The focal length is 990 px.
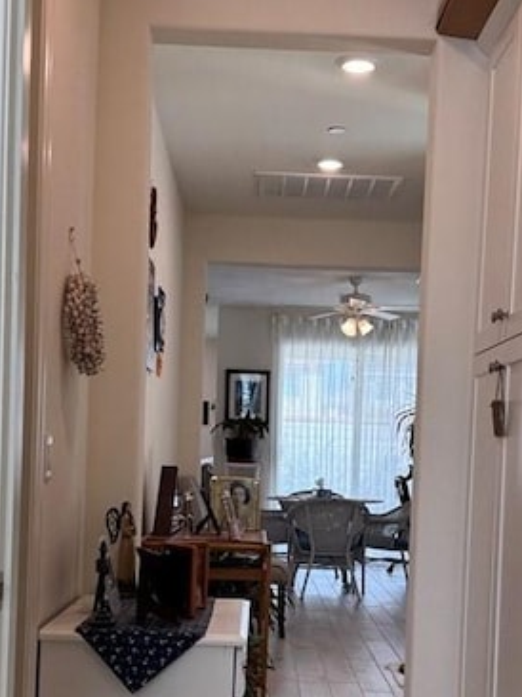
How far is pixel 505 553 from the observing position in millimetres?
2478

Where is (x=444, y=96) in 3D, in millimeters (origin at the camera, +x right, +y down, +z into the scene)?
(553, -739, 3121)

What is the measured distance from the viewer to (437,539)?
298cm

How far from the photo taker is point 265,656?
369 centimetres

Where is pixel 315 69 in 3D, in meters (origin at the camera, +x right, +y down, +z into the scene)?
(0.22, -1.08, 4.17)

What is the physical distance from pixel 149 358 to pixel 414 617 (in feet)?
6.36

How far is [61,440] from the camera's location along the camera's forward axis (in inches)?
102

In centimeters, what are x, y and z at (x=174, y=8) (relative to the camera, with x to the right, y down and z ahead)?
(-25, -98, 312)

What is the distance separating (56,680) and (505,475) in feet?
4.06

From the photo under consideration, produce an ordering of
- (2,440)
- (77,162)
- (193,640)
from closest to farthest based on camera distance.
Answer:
(2,440)
(193,640)
(77,162)

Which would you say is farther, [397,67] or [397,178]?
[397,178]

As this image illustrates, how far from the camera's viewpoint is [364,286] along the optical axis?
8711 millimetres

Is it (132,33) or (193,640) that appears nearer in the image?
(193,640)

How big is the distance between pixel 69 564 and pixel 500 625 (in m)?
1.19

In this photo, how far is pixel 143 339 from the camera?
10.4 ft

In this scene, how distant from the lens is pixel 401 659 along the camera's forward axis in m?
5.32

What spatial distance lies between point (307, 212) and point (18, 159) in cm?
519

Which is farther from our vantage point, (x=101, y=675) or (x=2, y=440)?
(x=101, y=675)

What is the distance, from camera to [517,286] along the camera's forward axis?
256cm

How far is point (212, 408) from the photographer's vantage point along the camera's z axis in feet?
30.7

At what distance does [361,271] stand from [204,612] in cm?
431

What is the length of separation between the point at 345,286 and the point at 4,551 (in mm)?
7638

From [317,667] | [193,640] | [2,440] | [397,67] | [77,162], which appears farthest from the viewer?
[317,667]
